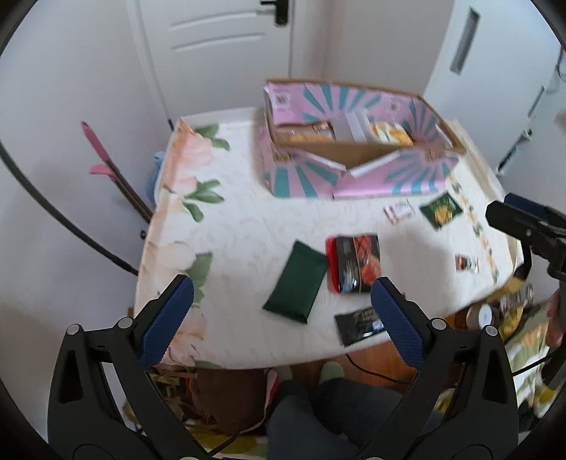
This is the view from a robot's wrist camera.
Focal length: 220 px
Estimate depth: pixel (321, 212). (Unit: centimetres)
about 30.5 centimetres

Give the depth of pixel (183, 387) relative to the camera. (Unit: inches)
about 21.4 inches

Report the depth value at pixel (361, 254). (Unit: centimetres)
about 25.7 centimetres

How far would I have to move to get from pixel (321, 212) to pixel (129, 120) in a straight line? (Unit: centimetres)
about 101.6 centimetres

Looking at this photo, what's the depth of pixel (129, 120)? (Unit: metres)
about 0.770 metres

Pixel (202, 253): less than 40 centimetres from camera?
yes

